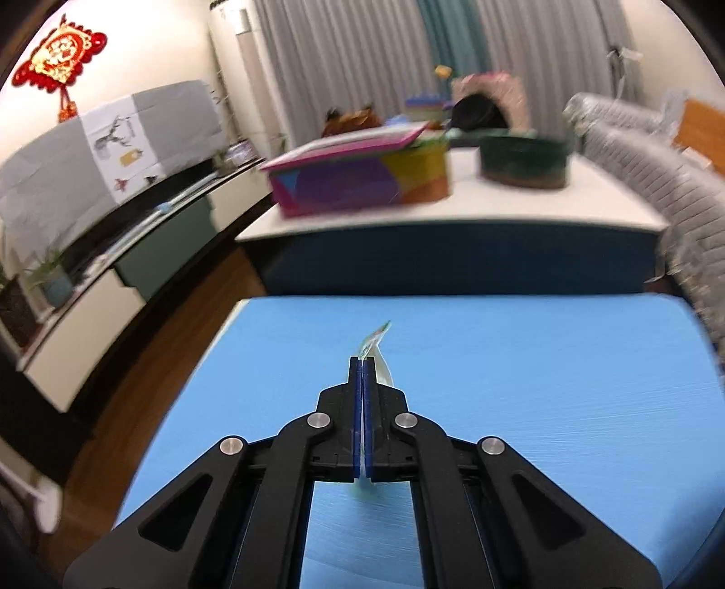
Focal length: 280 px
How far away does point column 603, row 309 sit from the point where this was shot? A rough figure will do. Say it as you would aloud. Ten inches.
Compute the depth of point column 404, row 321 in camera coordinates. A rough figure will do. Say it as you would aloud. Thirteen inches.
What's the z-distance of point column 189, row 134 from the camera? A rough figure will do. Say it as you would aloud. Forty-three inches.
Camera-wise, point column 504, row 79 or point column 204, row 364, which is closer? Point column 204, row 364.
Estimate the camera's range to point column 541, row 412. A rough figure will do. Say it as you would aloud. Eight inches.
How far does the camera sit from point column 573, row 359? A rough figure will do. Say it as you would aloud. Nine inches.
